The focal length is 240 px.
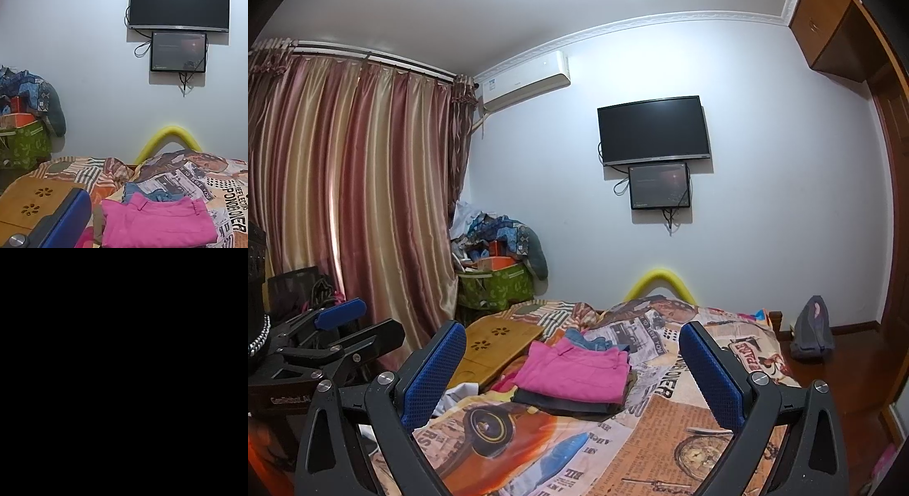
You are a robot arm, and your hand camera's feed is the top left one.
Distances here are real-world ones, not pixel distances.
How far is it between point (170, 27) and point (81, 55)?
714 millimetres

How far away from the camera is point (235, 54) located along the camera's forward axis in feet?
5.175

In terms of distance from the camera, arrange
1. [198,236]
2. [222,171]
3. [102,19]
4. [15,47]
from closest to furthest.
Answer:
[198,236] < [222,171] < [102,19] < [15,47]

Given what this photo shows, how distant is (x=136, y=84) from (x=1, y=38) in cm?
137.3

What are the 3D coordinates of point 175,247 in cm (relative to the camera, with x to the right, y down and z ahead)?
(9.9, 27.4, 46.5)

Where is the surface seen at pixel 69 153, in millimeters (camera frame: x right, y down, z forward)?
(-481, 250, 1994)

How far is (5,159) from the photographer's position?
158.0 centimetres

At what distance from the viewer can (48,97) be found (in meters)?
1.746

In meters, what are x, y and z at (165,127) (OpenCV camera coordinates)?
(0.319, 0.025, 1.789)

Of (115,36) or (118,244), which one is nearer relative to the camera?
(118,244)

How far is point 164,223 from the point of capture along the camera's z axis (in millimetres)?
526

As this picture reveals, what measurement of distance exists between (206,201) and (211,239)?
32.3 cm

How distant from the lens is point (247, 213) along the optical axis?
0.570m

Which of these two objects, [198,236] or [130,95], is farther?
[130,95]

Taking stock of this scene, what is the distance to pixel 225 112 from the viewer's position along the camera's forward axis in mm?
1686

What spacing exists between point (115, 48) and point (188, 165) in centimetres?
114.2

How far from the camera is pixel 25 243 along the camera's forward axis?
0.266ft

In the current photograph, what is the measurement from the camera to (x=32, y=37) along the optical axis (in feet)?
6.082

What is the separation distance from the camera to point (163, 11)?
1.556 m

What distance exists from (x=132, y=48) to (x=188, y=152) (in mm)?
979

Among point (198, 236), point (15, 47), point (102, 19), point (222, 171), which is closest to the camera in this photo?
point (198, 236)

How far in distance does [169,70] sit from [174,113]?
333 millimetres

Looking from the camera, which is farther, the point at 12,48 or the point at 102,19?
the point at 12,48
